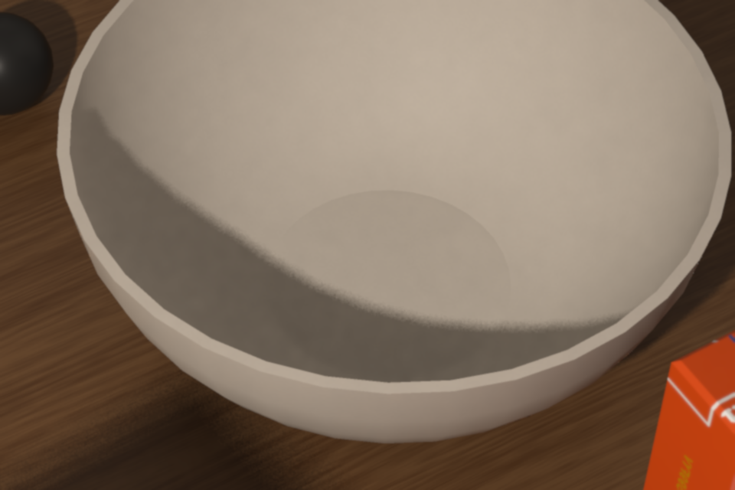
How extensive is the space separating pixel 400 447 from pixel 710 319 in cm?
9.3

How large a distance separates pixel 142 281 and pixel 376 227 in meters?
0.075

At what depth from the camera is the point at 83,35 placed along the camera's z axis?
601 mm

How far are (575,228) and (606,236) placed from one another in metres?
0.012

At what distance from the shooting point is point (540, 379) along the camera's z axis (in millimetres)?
446

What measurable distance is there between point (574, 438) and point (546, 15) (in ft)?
0.383

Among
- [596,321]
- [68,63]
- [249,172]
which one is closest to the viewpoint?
[596,321]

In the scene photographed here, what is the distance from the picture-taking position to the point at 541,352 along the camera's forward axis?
516mm

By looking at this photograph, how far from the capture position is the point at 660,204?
0.516 m

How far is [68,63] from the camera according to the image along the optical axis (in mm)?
594

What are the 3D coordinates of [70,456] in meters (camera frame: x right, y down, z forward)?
(-0.074, 0.053, 0.504)

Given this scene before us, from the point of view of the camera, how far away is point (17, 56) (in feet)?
1.835

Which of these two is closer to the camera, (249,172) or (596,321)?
(596,321)

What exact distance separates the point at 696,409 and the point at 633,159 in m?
0.275

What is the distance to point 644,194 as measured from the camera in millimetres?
524

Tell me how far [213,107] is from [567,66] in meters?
0.097

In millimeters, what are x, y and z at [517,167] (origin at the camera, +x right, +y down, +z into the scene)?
(41, -21, 554)

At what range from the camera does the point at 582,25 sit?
540mm

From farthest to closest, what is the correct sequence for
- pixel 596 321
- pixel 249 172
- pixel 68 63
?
pixel 68 63
pixel 249 172
pixel 596 321

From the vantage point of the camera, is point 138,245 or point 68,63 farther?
point 68,63

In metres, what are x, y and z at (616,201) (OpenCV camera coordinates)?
(0.066, -0.011, 0.532)

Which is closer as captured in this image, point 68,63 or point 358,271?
point 358,271

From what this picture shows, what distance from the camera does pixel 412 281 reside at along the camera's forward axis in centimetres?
53.7
